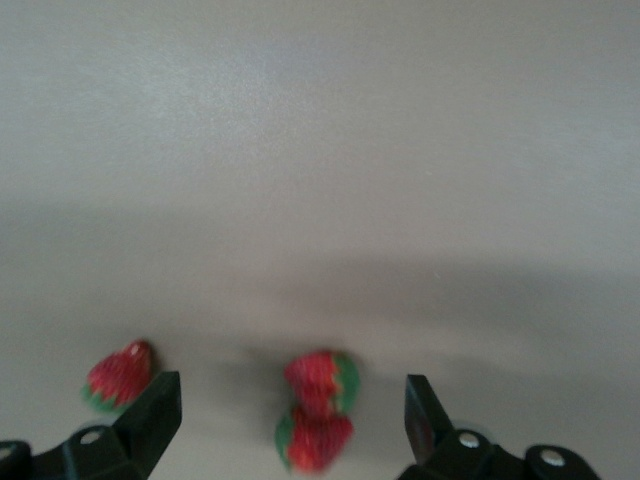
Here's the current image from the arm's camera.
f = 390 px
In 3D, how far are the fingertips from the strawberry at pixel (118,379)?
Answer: 9.3 cm.
